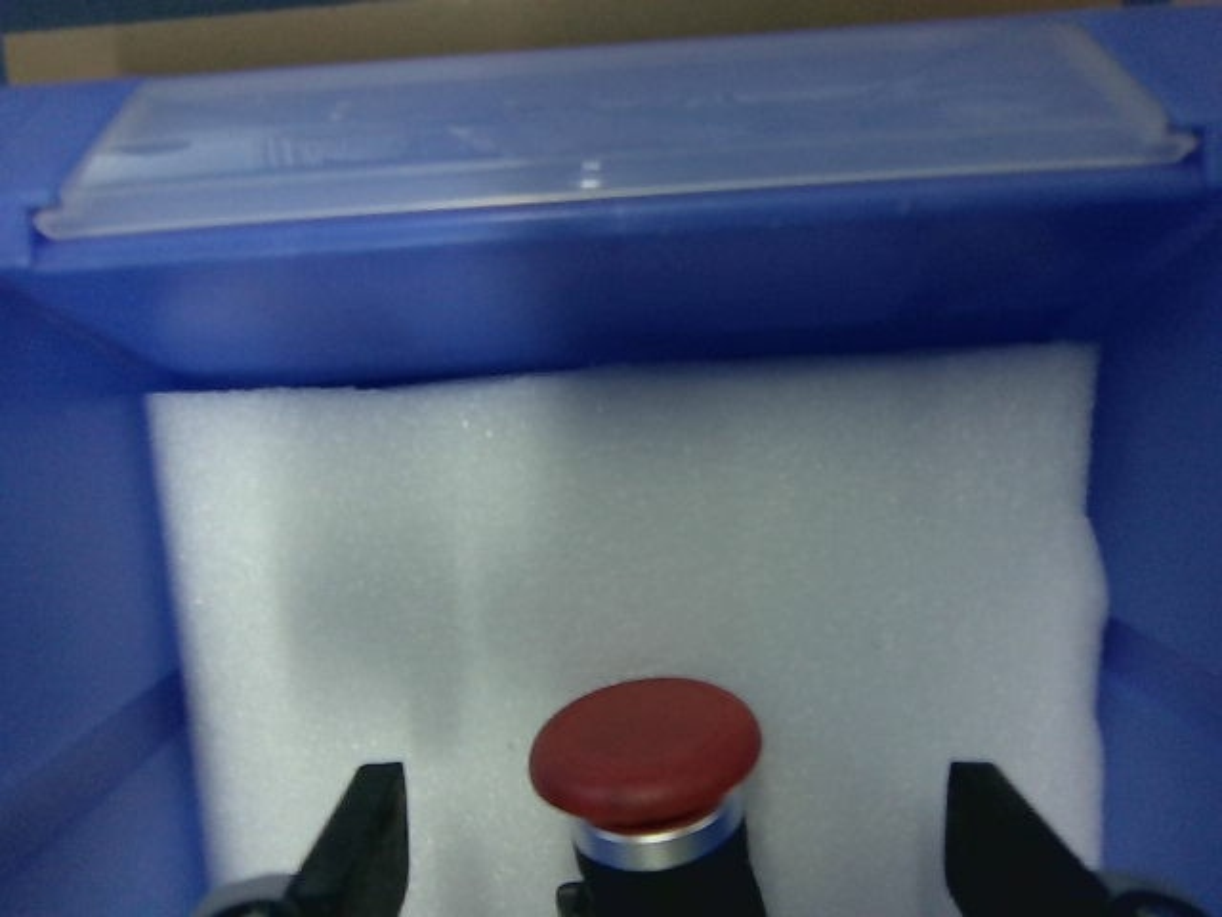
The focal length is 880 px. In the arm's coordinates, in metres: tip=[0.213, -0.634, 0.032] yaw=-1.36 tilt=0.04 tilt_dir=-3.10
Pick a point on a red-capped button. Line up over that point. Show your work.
Red-capped button: at (648, 751)
Spot straight below the gripper: (684, 778)
Error right in the picture ≈ -0.006 m
Error up in the picture ≈ 0.003 m
Picture right, in the arm's axes = (cos(yaw), sin(yaw)) = (cos(-1.36), sin(-1.36)) = (0.209, -0.978)
Picture up, in the arm's axes = (-sin(yaw), cos(yaw)) = (0.978, 0.209)
Move = error right · picture right + error up · picture up = -0.006 · (0.209, -0.978) + 0.003 · (0.978, 0.209) = (0.002, 0.006) m
Goal = tip + move = (0.213, -0.634) + (0.002, 0.006) = (0.215, -0.628) m
Length of the move = √(0.002² + 0.006²) = 0.006 m
Already lined up (within 0.02 m)? 0.006 < 0.02, so yes
